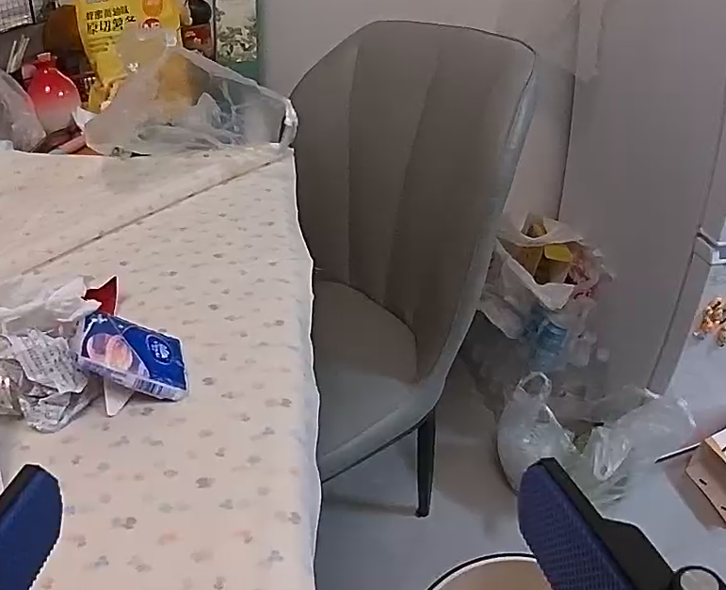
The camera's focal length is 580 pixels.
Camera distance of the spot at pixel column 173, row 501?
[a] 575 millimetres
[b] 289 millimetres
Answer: [b]
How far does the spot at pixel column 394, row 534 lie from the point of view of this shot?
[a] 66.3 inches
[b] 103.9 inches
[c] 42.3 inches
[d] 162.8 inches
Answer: [c]
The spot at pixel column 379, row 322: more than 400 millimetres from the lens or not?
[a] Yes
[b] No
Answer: [a]
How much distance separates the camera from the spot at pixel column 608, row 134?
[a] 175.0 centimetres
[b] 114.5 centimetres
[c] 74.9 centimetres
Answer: [b]
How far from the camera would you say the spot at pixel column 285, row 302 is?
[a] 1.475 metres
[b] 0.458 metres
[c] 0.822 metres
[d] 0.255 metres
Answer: [b]
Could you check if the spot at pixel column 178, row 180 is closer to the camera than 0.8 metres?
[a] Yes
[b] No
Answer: [a]
